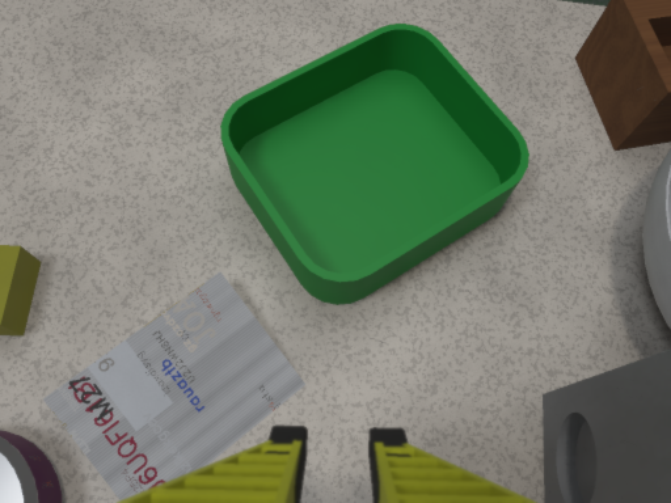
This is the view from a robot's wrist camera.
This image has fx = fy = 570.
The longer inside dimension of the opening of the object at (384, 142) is 13.4 centimeters.
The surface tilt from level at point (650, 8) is 0 degrees.
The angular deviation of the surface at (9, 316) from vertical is 1 degree.
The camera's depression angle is 69 degrees.
